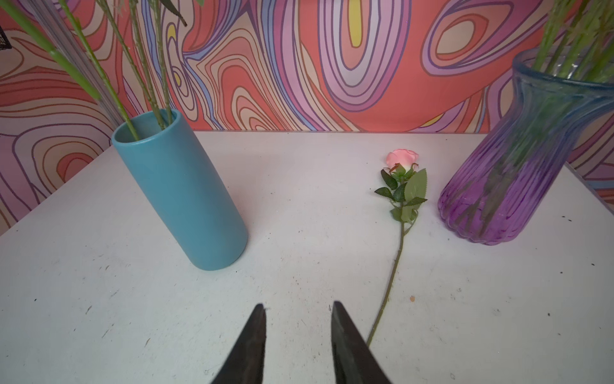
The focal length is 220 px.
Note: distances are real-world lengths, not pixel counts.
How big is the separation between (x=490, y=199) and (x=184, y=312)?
0.443 m

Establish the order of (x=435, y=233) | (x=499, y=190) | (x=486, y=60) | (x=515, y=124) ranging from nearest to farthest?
(x=515, y=124) → (x=499, y=190) → (x=435, y=233) → (x=486, y=60)

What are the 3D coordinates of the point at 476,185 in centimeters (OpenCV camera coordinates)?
(25.1, -0.8, 29.5)

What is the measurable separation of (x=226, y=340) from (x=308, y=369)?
10.9 cm

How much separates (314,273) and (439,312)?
165 mm

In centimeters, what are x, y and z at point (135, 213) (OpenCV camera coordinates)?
(-33.2, 4.2, 44.8)

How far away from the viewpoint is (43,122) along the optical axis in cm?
55.1

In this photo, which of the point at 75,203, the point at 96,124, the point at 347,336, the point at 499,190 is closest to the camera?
the point at 347,336

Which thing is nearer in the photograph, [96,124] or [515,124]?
[515,124]

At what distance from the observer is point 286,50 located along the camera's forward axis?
1.659 feet

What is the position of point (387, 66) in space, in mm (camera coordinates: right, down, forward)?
(210, -264, 483)

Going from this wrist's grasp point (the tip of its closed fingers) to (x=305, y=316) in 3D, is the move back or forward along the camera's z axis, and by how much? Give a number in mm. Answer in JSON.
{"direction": "forward", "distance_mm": 190}

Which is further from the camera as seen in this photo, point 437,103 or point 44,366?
point 437,103

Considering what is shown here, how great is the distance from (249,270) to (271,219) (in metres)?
0.096

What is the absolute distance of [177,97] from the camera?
2.106ft

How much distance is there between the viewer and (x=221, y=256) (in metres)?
0.320

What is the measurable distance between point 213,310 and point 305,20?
0.544 m

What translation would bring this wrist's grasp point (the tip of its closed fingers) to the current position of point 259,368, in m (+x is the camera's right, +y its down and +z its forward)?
(-0.011, 0.009, -0.018)

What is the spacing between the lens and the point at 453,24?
0.418m

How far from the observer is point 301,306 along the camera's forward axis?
293mm

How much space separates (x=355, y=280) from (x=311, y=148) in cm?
32.0

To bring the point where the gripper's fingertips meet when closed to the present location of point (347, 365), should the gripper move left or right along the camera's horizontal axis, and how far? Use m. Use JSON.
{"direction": "right", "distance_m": 0.017}

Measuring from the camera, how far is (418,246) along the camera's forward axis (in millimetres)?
332

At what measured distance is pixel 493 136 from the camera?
26.8 centimetres

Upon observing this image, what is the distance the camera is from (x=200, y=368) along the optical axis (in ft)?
0.851

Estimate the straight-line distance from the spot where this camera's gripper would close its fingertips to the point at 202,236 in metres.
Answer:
0.225

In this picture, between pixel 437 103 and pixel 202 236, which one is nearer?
pixel 202 236
